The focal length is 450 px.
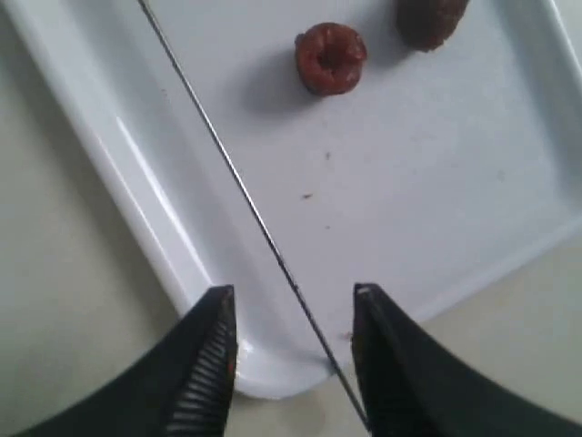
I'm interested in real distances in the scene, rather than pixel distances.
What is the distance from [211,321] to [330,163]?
0.341 feet

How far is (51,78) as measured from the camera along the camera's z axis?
16.1 centimetres

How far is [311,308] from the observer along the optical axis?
188 millimetres

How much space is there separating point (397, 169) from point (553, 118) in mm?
72

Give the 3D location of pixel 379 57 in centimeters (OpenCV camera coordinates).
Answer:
(3.7, -5.7, 18.4)

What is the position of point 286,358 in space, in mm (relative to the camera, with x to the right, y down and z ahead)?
(-1, 66, 186)

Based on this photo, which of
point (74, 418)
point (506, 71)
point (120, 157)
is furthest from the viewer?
point (506, 71)

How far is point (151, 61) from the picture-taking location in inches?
6.74

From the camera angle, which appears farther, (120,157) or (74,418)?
(120,157)

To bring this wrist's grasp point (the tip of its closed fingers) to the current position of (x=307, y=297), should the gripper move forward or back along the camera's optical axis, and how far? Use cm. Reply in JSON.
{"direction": "forward", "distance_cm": 6.7}

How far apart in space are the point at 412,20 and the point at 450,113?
0.138ft

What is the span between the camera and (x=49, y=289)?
0.567ft

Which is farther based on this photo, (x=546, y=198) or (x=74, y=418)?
(x=546, y=198)

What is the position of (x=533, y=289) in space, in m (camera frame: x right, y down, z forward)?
(0.110, 0.041, 0.204)

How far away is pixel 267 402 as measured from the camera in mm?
189

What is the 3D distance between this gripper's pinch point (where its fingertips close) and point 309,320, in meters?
0.071

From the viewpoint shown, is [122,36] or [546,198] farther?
[546,198]

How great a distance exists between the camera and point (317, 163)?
0.183 metres

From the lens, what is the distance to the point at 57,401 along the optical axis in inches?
6.94

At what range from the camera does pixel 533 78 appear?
0.193 m

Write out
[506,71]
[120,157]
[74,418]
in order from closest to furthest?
[74,418] → [120,157] → [506,71]

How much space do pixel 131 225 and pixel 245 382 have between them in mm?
76

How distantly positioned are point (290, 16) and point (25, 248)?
0.442ft

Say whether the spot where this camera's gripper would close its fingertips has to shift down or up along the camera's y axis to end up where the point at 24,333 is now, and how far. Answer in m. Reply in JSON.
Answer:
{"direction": "down", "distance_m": 0.020}

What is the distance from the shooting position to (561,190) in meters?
0.199

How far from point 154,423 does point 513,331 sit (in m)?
0.189

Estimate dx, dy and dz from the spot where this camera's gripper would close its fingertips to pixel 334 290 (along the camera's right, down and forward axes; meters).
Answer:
(0.017, 0.007, 0.069)
